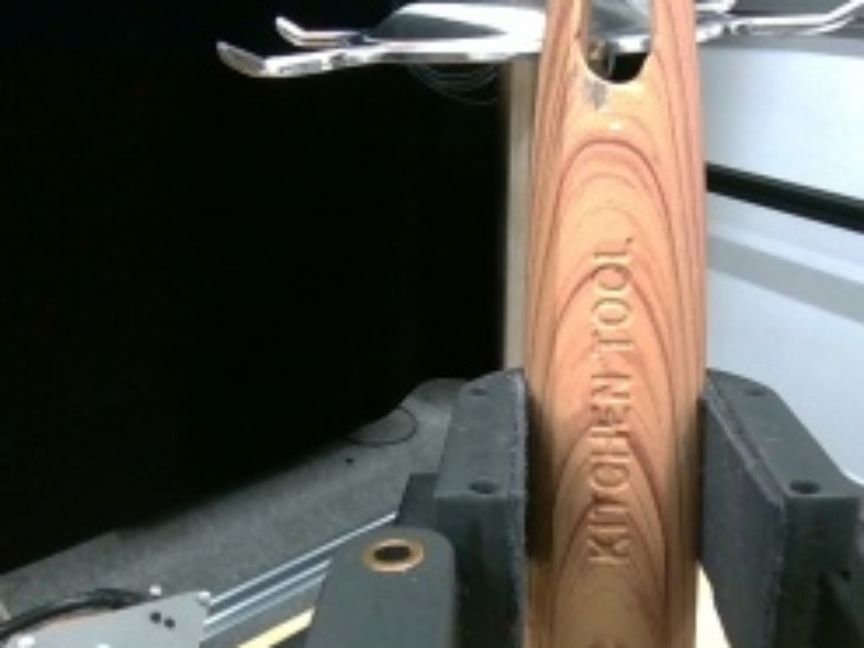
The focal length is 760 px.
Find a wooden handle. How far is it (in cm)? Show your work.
Pixel: (613, 320)
Edges: (529, 385), (701, 385)
Size in pixels = 701 - 529 = 172 px
Actual size ~ 2.2 cm
Distance from the camera = focal length * actual size / size in pixels = 760 * 2.2 / 172 = 9.7 cm
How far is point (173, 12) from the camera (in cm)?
109.7
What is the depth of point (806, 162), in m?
1.44
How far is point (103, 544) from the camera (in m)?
1.50
